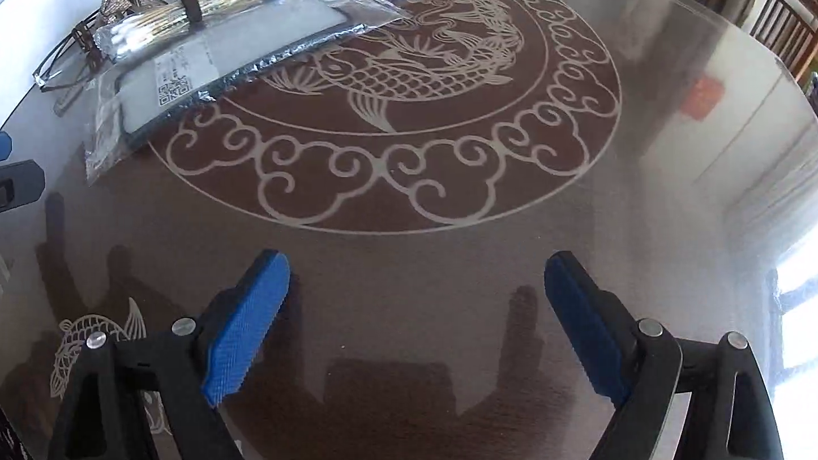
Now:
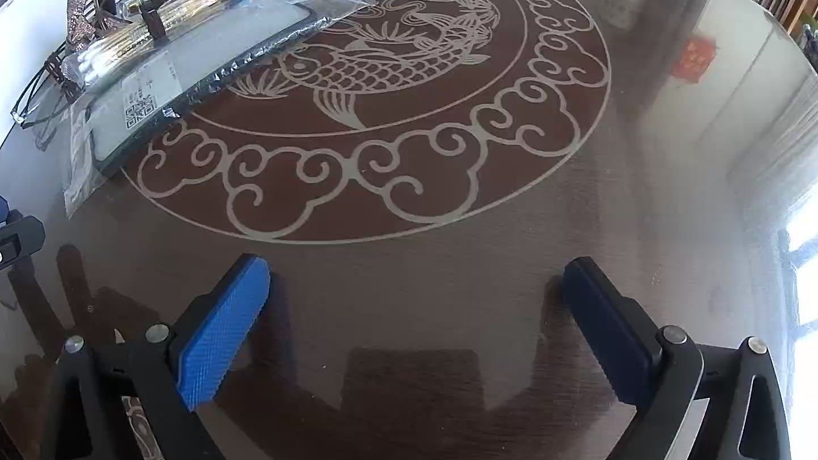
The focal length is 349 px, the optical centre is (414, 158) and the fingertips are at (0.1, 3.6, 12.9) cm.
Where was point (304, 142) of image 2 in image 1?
[336, 139]
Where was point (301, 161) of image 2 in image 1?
[333, 156]
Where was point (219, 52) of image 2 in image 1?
[258, 44]
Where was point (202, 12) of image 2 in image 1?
[240, 3]
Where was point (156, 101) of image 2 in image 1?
[191, 83]
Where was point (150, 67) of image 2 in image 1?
[185, 49]
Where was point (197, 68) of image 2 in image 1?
[235, 57]
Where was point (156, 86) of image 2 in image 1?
[192, 68]
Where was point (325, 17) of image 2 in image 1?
[361, 24]
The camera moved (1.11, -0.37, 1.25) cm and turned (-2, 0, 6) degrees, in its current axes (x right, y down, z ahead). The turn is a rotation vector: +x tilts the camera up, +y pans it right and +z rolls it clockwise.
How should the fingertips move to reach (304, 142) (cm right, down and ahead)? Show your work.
In image 1: (336, 139)
Lens distortion: too large to triangulate
Depth by eye: about 14.8 cm
Right of the camera = (x - centre x) * depth / focal length = (304 - 414) * 14.8 / 349 = -4.7 cm
Down from the camera = (y - centre y) * depth / focal length = (142 - 158) * 14.8 / 349 = -0.7 cm
Offset = (right, down, depth) - fingertips = (-4.7, -0.7, 14.8) - (0.1, 3.6, 12.9) = (-4.8, -4.3, 1.9) cm
If I closed now, would that point be between the fingertips? no
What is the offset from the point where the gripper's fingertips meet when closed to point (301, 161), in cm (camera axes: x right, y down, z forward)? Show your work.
In image 1: (333, 156)
Lens distortion: small
With the camera's turn undone = (333, 156) rotated by (2, 0, -6) degrees = (333, 152)
Shift in x = 333 - 301 = 32 px
Pixels from centre = 333 - 414 = -81 px
Depth = (focal length * move right - pixels from centre * move ahead) / shift = (349 * 1.11 - (-81) * 1.25) / 32 = (387.39 - (-101.25)) / 32 = 488.64 / 32 = 15.3 cm
Right of the camera: about -5.1 cm
Down from the camera: about 0.1 cm
Offset = (right, down, depth) - fingertips = (-5.1, 0.1, 15.3) - (0.1, 3.6, 12.9) = (-5.2, -3.5, 2.4) cm
If I closed now, would that point be between the fingertips? no
